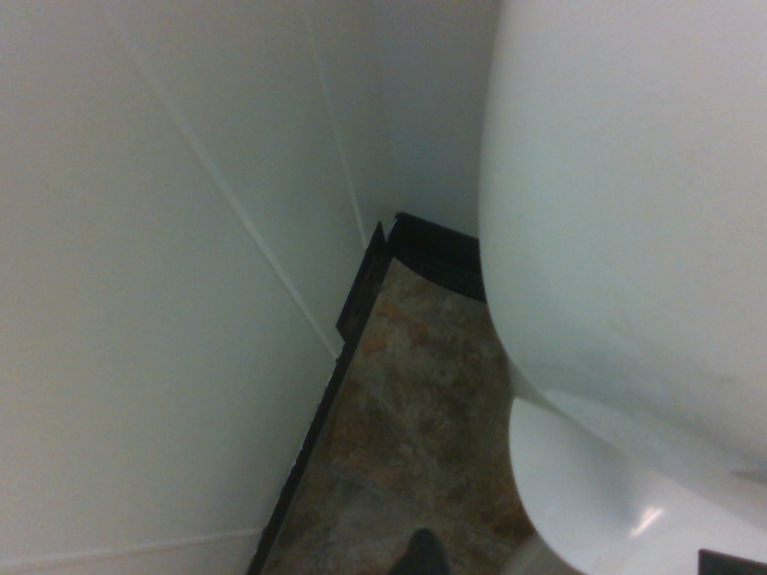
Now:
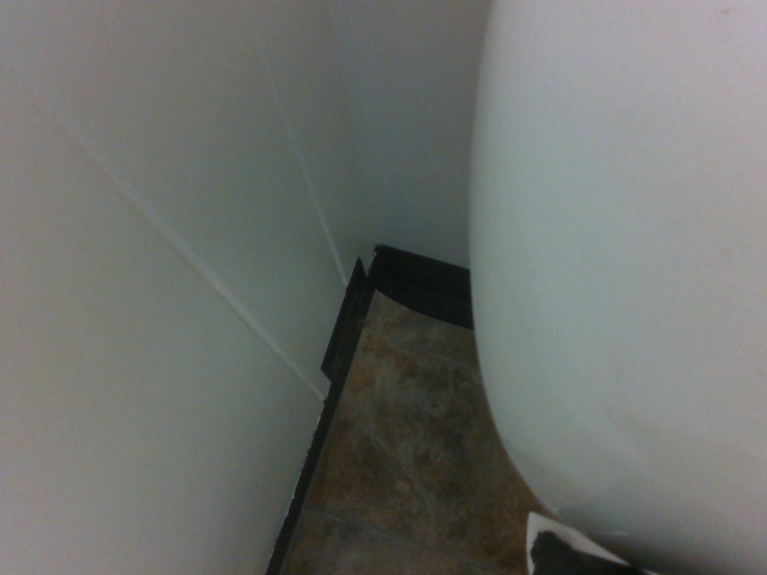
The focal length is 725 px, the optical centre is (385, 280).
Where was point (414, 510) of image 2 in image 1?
[415, 473]
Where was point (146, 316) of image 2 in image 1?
[183, 241]
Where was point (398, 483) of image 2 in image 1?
[402, 445]
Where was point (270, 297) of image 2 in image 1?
[294, 246]
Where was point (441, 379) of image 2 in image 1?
[451, 349]
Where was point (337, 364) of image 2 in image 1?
[351, 324]
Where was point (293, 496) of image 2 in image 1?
[300, 447]
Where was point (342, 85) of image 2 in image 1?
[376, 47]
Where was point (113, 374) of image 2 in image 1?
[150, 290]
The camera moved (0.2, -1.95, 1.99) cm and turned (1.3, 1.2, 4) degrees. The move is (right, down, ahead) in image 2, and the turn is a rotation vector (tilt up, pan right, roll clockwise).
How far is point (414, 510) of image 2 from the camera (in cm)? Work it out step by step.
In image 1: (415, 473)
Lens distortion: small
With the camera's turn undone = (415, 473) rotated by (-1.3, -1.2, -4) degrees = (414, 488)
Disparity in y = 488 - 510 = -22 px
Pixels from centre = 488 - 280 = 208 px
Depth = (focal length · move down - pixels from centre · move ahead) / disparity = (725 · (-1.95) - 208 · 1.99) / (-22) = (-1413.75 - 413.92) / (-22) = -1827.67 / (-22) = 83.1 cm
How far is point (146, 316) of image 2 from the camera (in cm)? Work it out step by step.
In image 1: (183, 241)
Lens distortion: small
With the camera's turn undone = (183, 241) rotated by (-1.3, -1.2, -4) degrees = (165, 272)
Disparity in y = 272 - 316 = -44 px
Pixels from centre = 272 - 280 = -8 px
Depth = (focal length · move down - pixels from centre · move ahead) / disparity = (725 · (-1.95) - (-8) · 1.99) / (-44) = (-1413.75 - (-15.92)) / (-44) = -1397.83 / (-44) = 31.8 cm
